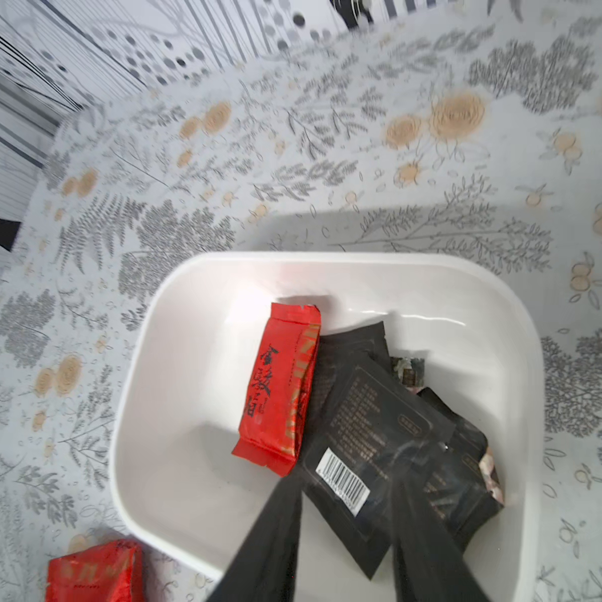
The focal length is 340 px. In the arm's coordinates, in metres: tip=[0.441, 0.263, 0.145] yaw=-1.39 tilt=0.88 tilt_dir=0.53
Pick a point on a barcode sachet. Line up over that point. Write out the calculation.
Barcode sachet: pixel (369, 416)
Going straight down, the gripper lands at: (419, 464)
Gap right in the picture: about -0.027 m
Gap up in the picture: about 0.024 m
Picture right, in the arm's axes = (cos(yaw), sin(yaw)) = (cos(-1.39), sin(-1.39)) = (0.180, -0.984)
Picture up, in the arm's axes = (-sin(yaw), cos(yaw)) = (0.984, 0.180)
Move = gap right * picture right + gap up * picture up = -0.027 * (0.180, -0.984) + 0.024 * (0.984, 0.180) = (0.019, 0.031) m
Target = tip + move = (0.441, 0.263) + (0.019, 0.031) = (0.460, 0.294) m
Distance to move = sqrt(0.019^2 + 0.031^2) = 0.036 m
Lined up to begin with (within 0.02 m)? 0.036 >= 0.02, so no
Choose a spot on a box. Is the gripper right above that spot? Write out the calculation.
Box: pixel (181, 495)
Going straight down, the gripper lands at: (419, 464)
Gap right in the picture: about -0.159 m
Gap up in the picture: about -0.023 m
Picture right, in the arm's axes = (cos(yaw), sin(yaw)) = (cos(-1.39), sin(-1.39)) = (0.180, -0.984)
Picture up, in the arm's axes = (-sin(yaw), cos(yaw)) = (0.984, 0.180)
Move = gap right * picture right + gap up * picture up = -0.159 * (0.180, -0.984) + (-0.023) * (0.984, 0.180) = (-0.051, 0.152) m
Target = tip + move = (0.441, 0.263) + (-0.051, 0.152) = (0.390, 0.415) m
Distance to move = sqrt((-0.051)^2 + 0.152^2) = 0.160 m
Lined up (within 0.02 m)? 0.160 >= 0.02, so no
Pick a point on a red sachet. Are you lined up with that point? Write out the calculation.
Red sachet: pixel (92, 571)
Going straight down, the gripper lands at: (419, 464)
Gap right in the picture: about -0.254 m
Gap up in the picture: about -0.079 m
Picture right, in the arm's axes = (cos(yaw), sin(yaw)) = (cos(-1.39), sin(-1.39)) = (0.180, -0.984)
Picture up, in the arm's axes = (-sin(yaw), cos(yaw)) = (0.984, 0.180)
Move = gap right * picture right + gap up * picture up = -0.254 * (0.180, -0.984) + (-0.079) * (0.984, 0.180) = (-0.123, 0.236) m
Target = tip + move = (0.441, 0.263) + (-0.123, 0.236) = (0.318, 0.499) m
Distance to move = sqrt((-0.123)^2 + 0.236^2) = 0.266 m
Lined up (within 0.02 m)? 0.266 >= 0.02, so no
